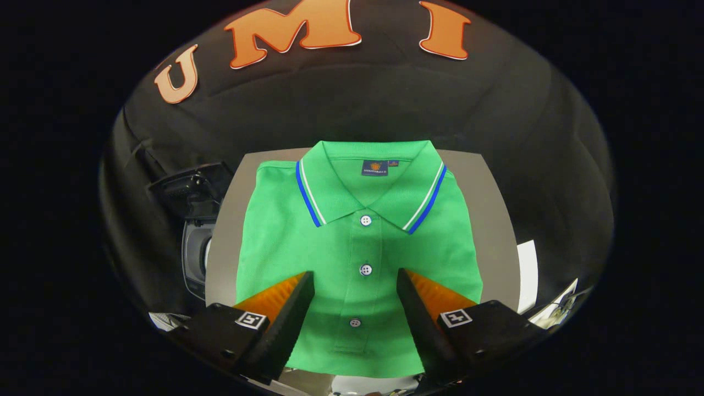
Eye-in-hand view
Please give distance of the green polo shirt at [357, 248] from the surface at [263, 259]. Roughly is fine.
Answer:
It's about 8cm.
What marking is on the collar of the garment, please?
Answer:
Blue and white stripes along its edges.
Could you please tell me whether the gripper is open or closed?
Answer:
It is open.
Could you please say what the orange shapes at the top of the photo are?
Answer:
They are large letters.
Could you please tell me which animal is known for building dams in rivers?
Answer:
Beavers are known for building dams in rivers.
